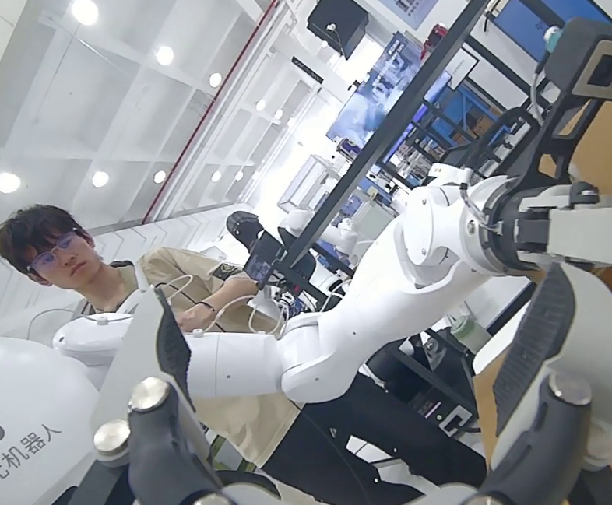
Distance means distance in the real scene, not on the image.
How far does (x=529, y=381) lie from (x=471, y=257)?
232 millimetres

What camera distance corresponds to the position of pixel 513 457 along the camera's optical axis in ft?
0.202

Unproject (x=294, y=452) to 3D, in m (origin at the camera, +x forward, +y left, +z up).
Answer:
(0.939, 0.033, -0.506)

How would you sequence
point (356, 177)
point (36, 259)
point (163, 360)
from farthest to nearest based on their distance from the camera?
point (36, 259)
point (356, 177)
point (163, 360)

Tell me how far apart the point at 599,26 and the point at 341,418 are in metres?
1.049

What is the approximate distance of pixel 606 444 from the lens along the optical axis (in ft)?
0.210

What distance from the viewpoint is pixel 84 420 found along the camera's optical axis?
350 mm

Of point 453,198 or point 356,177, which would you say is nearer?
point 453,198

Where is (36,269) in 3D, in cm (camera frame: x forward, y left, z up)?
(109.3, 71.9, -5.3)

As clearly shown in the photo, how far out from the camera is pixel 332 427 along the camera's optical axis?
1.041m

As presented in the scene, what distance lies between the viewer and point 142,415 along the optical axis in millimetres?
80

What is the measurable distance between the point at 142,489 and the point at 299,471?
101.3 centimetres

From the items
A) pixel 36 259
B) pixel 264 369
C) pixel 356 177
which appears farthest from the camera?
pixel 36 259

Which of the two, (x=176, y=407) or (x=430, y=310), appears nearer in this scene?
(x=176, y=407)

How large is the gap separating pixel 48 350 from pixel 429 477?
110.3 centimetres

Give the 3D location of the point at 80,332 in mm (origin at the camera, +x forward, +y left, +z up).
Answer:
(497, 276, -102)

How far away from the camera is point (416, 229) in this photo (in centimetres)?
34.9

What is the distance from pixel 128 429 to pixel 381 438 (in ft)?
3.697

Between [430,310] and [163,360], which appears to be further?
[430,310]

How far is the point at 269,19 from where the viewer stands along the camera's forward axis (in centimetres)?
505.5

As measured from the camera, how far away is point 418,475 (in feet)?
3.591

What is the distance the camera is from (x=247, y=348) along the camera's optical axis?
535mm

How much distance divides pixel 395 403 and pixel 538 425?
1.139 metres
